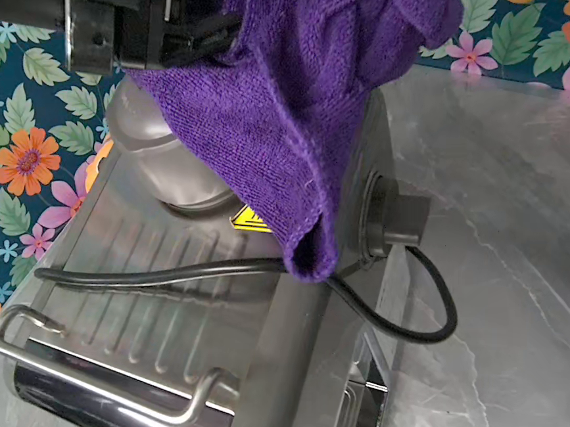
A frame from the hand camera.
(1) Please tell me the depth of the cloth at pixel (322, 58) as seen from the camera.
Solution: About 18cm.
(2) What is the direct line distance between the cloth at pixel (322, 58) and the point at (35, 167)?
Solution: About 63cm.
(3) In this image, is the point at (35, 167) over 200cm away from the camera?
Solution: No.
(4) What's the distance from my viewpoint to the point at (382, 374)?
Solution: About 42cm.
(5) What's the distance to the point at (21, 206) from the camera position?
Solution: About 66cm.
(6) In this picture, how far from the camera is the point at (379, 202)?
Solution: About 24cm.
